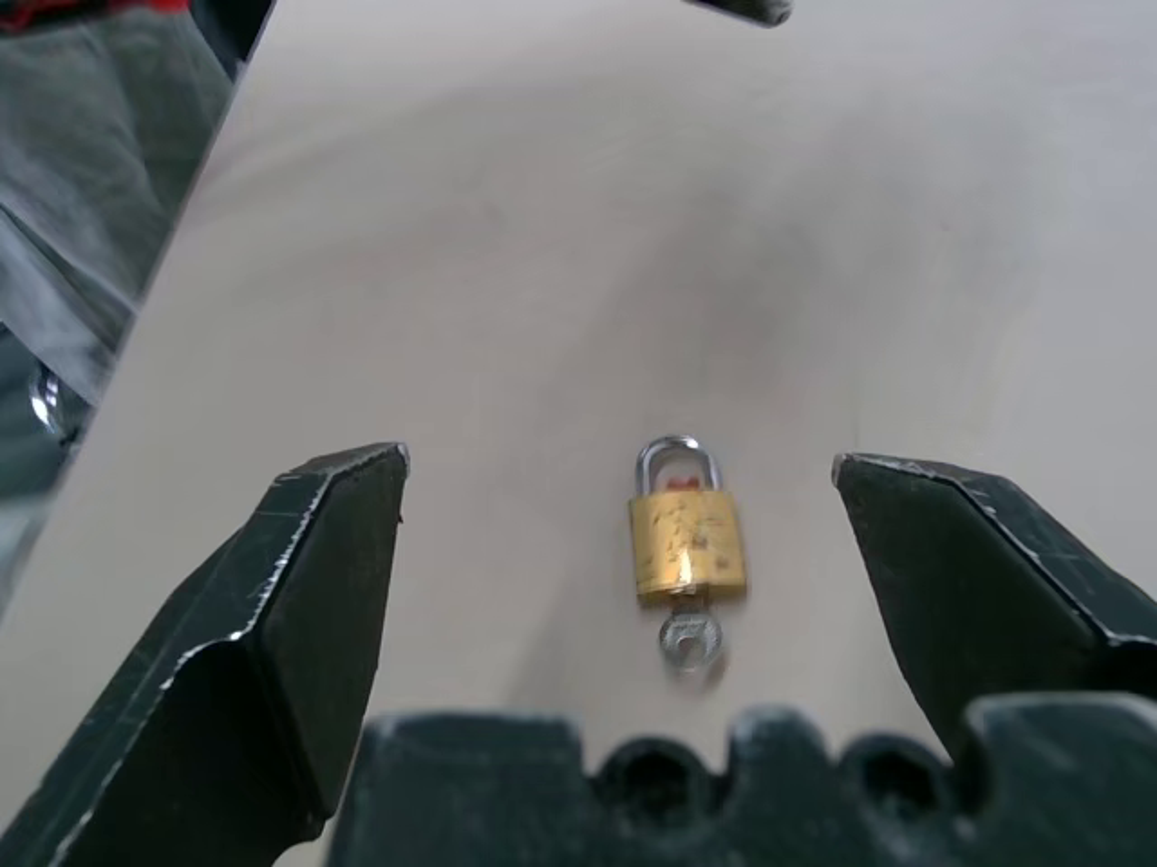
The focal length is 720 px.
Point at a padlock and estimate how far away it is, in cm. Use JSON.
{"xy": [684, 524], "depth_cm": 14.5}
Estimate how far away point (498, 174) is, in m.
0.238
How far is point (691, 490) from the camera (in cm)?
15.1
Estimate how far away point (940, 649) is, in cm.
7.9
